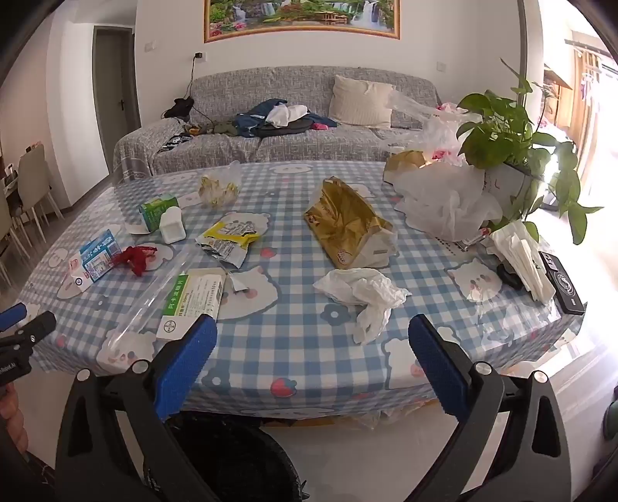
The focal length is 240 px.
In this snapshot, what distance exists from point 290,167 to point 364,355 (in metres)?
0.52

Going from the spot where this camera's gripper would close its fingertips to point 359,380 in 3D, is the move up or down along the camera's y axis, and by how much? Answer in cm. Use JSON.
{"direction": "down", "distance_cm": 8.4}

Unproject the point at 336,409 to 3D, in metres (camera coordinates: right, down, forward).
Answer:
(0.024, 0.182, 0.231)

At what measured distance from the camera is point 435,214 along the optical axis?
0.38 metres

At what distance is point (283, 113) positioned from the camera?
1.20m

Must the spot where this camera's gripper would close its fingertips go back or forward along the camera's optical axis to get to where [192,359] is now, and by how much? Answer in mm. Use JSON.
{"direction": "back", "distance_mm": 50}

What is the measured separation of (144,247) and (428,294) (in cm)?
42.6

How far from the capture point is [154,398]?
5.1 centimetres

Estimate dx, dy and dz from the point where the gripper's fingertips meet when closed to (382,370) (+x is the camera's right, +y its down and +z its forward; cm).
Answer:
(6.4, 7.9, 7.5)

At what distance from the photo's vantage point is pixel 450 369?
6.6 centimetres

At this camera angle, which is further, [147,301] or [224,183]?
[224,183]

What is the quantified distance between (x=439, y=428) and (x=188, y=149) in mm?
1567

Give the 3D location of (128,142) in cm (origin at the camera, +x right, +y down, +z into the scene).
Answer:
(-104.0, -61.0, 91.7)

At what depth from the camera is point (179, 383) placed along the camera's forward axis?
6.6 centimetres

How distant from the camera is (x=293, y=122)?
1.21m

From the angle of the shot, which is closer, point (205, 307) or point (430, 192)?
point (205, 307)

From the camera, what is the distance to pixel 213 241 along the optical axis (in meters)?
0.34

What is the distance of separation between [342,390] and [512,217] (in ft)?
1.39

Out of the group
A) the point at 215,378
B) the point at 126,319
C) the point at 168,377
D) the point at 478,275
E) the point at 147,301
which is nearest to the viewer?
the point at 168,377

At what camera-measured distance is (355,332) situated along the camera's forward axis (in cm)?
24.0

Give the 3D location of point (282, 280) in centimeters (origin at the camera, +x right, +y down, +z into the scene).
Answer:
(-4.1, 3.7, 29.6)

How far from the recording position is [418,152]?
1.691 ft

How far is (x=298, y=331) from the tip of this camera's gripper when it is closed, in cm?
12.2

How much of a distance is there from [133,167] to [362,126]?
1.45 metres

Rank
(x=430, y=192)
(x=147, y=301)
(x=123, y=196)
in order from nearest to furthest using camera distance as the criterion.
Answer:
(x=147, y=301) → (x=430, y=192) → (x=123, y=196)

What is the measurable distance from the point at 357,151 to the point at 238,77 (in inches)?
43.90

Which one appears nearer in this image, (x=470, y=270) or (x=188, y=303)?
(x=188, y=303)
